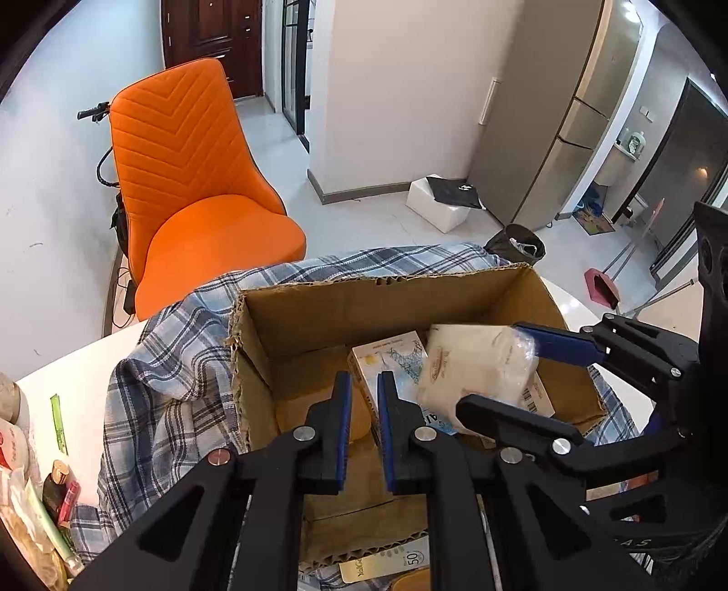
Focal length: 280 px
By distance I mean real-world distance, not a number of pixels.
The distance from pixel (549, 220) to pixel (561, 424) is 2032 millimeters.
The estimated depth of pixel (441, 440) from the camera is 72 millimeters.
Going straight from pixel (521, 103) to pixel (441, 440) covers 1621 millimeters.
Of pixel (148, 294) and pixel (561, 424), the one nearer the lens is pixel (561, 424).
The camera's distance to pixel (549, 220) comes out to 1567 millimeters.
